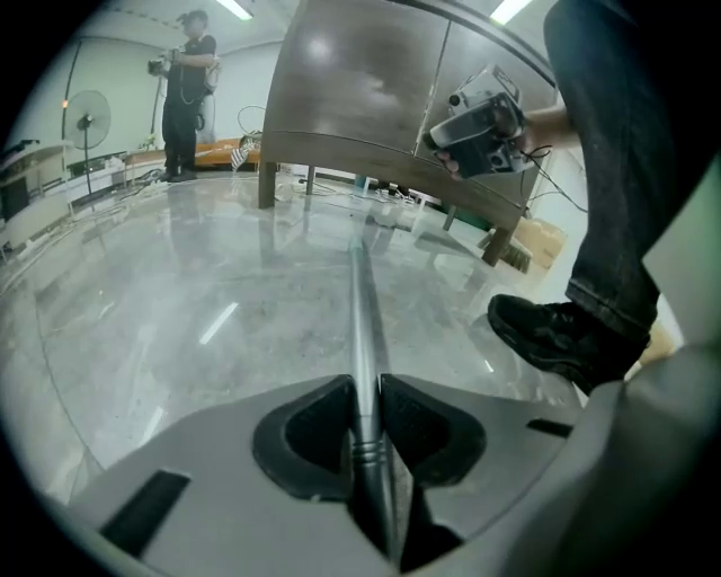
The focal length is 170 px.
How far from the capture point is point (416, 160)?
351mm

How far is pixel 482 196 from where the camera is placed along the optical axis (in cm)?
38.6

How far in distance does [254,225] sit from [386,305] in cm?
31.6

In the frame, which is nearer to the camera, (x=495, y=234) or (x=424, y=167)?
(x=424, y=167)

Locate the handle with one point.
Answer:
[361,316]

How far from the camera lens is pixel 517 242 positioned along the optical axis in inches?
27.32

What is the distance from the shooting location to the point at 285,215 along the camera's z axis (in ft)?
1.284

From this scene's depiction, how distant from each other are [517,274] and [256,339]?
0.904 m

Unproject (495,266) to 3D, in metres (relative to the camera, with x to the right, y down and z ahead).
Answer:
(0.476, -0.089, 0.542)

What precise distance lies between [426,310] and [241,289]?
0.727 feet

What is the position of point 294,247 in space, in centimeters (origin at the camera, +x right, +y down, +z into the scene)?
(-12.1, -7.1, 26.3)

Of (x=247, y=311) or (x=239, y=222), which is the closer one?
(x=247, y=311)

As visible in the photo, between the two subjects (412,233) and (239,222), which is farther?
(412,233)

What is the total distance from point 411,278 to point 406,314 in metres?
0.096

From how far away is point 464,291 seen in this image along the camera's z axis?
29.2 cm

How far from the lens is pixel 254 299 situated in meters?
0.153

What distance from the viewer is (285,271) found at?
0.671ft

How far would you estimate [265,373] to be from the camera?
0.101 m
